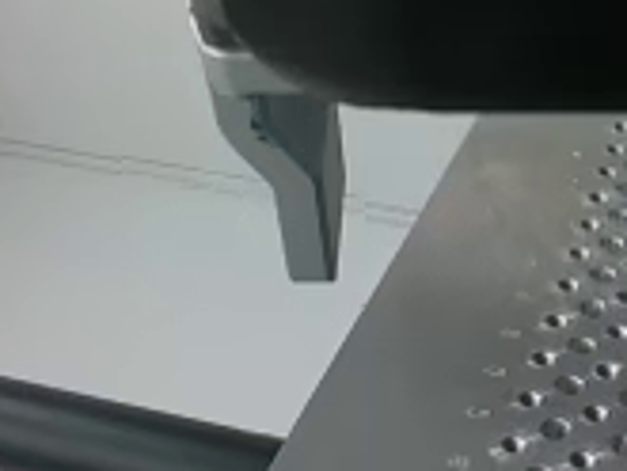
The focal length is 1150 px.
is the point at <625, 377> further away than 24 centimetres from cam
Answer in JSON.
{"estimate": true}
